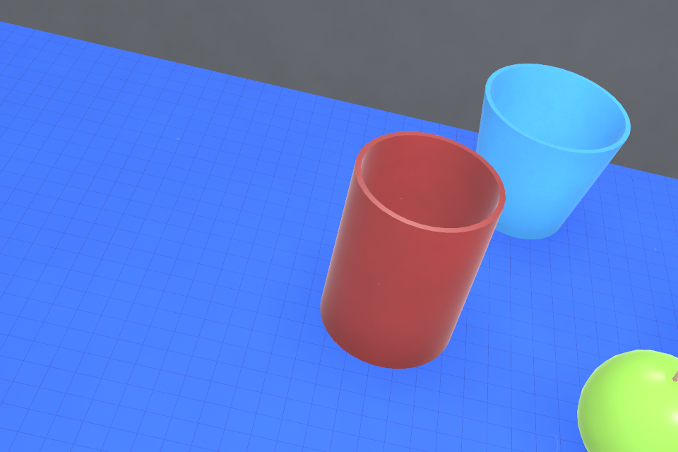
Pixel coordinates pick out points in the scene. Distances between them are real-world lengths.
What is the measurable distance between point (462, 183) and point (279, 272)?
0.384 feet

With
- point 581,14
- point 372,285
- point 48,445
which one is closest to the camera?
point 48,445

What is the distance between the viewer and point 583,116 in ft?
1.92

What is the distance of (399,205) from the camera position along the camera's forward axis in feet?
1.64

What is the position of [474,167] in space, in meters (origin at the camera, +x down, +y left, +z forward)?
(-0.030, -0.069, 0.467)

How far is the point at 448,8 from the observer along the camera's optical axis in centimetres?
80.6

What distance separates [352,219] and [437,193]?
68mm

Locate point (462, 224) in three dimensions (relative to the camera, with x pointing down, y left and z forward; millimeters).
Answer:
(-1, -66, 488)

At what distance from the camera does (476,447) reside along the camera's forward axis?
0.46m

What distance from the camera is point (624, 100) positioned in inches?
33.15

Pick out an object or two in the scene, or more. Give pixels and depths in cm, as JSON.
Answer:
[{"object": "mug", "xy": [401, 261], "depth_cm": 43.2}]

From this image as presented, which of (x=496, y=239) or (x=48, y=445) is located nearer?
(x=48, y=445)

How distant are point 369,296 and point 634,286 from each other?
0.20 metres

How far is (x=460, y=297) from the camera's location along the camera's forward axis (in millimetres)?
462

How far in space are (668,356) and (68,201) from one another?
1.106ft

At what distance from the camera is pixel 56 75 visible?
2.024 ft

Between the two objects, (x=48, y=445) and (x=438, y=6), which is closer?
(x=48, y=445)

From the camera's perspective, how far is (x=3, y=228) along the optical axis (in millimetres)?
506
